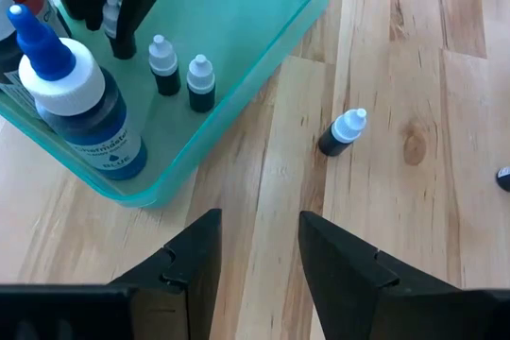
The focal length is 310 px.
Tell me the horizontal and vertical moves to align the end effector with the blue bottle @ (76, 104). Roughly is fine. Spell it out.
Left eight centimetres, then up four centimetres.
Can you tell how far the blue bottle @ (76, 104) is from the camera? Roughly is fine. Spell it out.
Twelve centimetres.
